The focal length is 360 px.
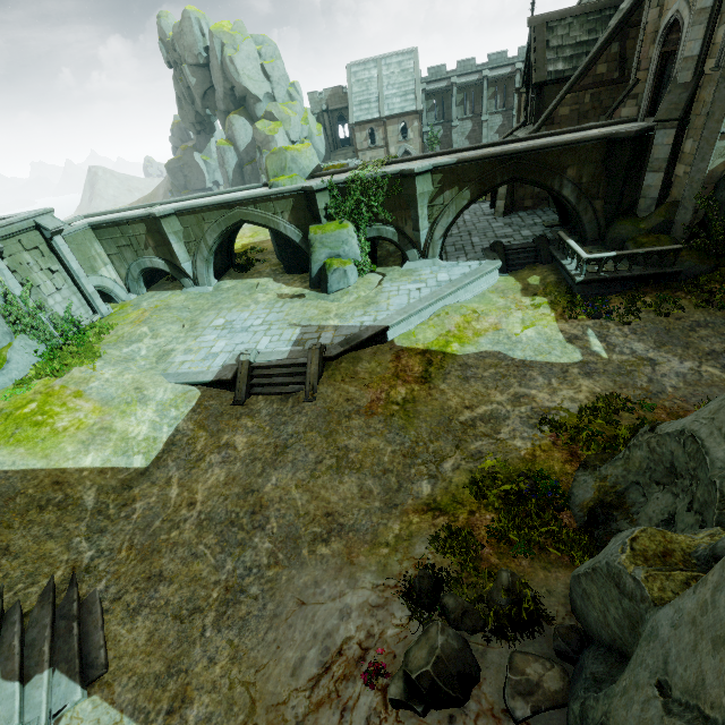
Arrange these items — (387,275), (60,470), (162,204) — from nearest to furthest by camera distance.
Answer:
(60,470), (387,275), (162,204)

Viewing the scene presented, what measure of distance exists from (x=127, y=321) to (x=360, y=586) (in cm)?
1997

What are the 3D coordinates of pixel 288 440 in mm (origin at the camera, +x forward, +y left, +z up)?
(12258, 2509, -2624)

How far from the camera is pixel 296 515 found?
33.6ft

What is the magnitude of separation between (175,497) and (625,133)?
2264 cm

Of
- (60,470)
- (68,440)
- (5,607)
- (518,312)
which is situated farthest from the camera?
(518,312)

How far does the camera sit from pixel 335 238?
19125mm

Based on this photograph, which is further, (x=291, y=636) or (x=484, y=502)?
(x=484, y=502)

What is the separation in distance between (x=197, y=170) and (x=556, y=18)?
59.7 metres

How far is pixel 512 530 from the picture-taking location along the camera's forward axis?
26.2ft

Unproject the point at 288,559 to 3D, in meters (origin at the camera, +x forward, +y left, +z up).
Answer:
(9.39, 1.92, -5.09)

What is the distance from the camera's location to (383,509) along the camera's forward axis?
33.6 feet

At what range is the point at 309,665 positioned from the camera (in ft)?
22.7

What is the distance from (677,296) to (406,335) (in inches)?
444

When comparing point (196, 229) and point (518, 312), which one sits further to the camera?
point (196, 229)

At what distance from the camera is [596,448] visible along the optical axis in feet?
31.9

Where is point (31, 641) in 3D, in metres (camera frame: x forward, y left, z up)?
(8.04, 7.35, -6.19)

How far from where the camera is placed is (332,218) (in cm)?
1958

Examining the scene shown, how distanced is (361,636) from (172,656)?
4.26 m

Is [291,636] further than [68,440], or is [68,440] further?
[68,440]

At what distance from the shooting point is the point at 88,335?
19.2 meters

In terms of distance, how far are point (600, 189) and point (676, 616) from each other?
64.9ft

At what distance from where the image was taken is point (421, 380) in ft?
45.1
